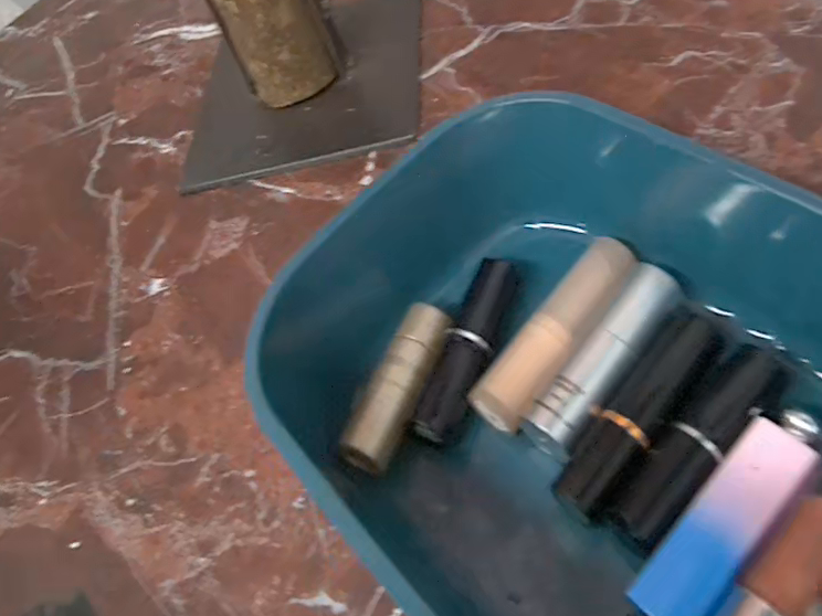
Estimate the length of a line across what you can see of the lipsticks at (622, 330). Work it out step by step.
Physical span ≈ 7.3 cm
Endpoints: (544, 434), (666, 272)
Span in the image = √((666 − 544)² + (434 − 272)²) = 203 px
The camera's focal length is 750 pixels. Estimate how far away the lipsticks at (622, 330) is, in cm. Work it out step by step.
Depth = focal length × physical span ÷ span in the image = 750 × 7.3 ÷ 203 = 27.0 cm
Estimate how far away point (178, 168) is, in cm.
45.0
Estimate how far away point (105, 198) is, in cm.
45.1
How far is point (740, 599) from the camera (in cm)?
21.0
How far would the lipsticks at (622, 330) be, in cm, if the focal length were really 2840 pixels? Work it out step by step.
Depth = focal length × physical span ÷ span in the image = 2840 × 7.3 ÷ 203 = 102.1 cm
